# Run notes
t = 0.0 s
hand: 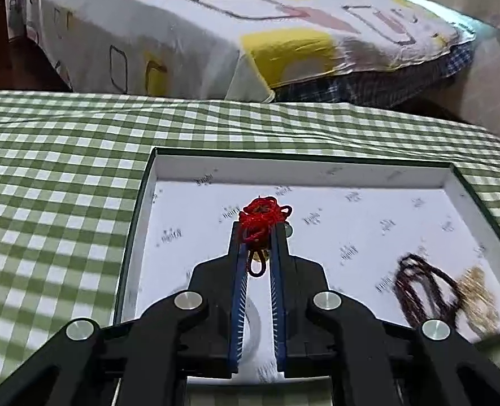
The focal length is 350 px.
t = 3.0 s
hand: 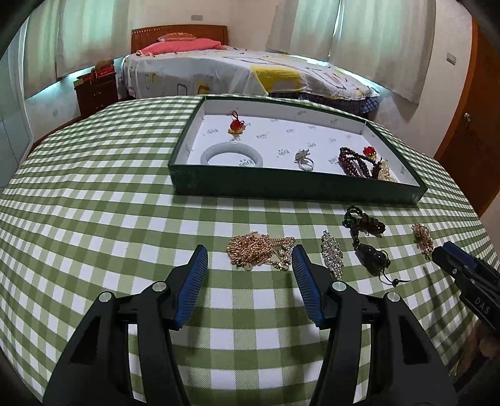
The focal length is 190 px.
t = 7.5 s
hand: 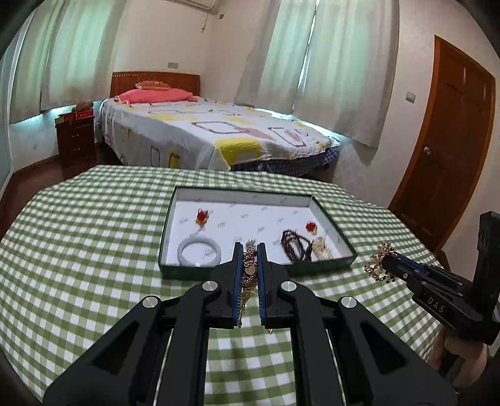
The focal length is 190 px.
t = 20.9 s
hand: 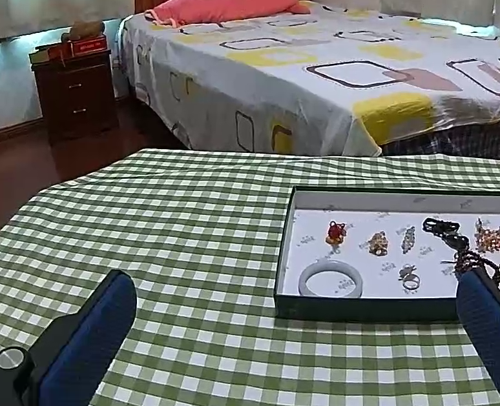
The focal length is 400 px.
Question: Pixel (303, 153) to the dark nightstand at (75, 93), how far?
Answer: About 65.8 inches

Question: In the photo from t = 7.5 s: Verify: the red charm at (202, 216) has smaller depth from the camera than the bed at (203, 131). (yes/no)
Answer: Yes

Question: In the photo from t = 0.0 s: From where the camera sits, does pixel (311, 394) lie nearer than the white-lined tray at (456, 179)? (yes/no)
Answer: Yes

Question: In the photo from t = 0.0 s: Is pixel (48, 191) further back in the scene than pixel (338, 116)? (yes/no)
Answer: No

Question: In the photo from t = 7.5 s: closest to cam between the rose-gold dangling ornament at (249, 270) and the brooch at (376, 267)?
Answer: The rose-gold dangling ornament

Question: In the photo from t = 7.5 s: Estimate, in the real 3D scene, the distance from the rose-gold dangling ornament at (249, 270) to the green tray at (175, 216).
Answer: About 10.9 inches

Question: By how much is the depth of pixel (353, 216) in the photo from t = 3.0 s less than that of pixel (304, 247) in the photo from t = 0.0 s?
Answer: 4.8 inches

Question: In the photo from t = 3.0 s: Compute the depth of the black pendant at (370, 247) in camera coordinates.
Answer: About 5.6 inches

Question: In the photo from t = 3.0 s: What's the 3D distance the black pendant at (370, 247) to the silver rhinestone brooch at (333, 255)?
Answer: About 1.5 inches

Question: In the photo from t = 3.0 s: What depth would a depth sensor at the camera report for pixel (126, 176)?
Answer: About 7.3 inches

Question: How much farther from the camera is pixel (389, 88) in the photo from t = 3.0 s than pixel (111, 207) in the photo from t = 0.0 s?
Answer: 30.6 inches

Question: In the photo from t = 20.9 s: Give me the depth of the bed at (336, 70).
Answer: About 37.2 inches

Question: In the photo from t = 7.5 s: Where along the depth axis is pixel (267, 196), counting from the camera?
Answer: About 17.6 inches

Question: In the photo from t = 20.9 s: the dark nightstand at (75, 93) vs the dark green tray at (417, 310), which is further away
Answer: The dark nightstand

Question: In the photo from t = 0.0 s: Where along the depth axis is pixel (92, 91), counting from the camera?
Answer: About 37.0 inches

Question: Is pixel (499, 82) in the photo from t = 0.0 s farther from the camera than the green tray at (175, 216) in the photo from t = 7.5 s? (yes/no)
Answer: Yes

